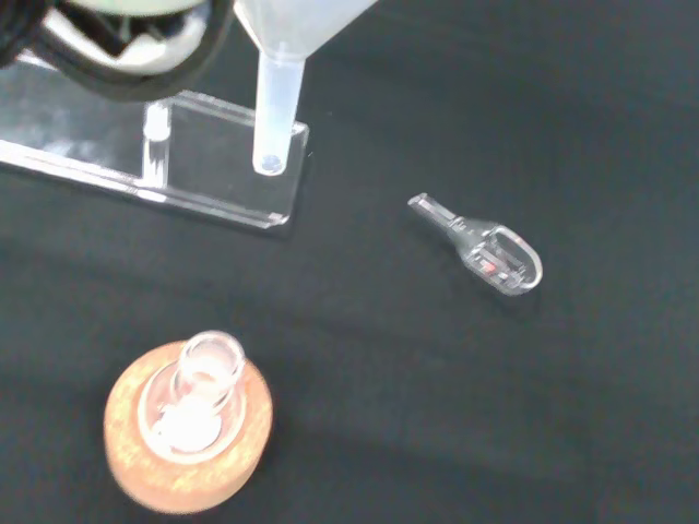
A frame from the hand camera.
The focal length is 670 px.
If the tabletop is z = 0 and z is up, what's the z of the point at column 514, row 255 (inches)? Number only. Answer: 0.7
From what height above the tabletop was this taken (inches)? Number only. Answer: 13.7
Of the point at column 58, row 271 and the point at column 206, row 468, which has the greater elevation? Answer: point at column 206, row 468
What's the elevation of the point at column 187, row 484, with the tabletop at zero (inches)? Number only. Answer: 1.1
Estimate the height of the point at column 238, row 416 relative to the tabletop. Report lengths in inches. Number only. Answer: 1.4
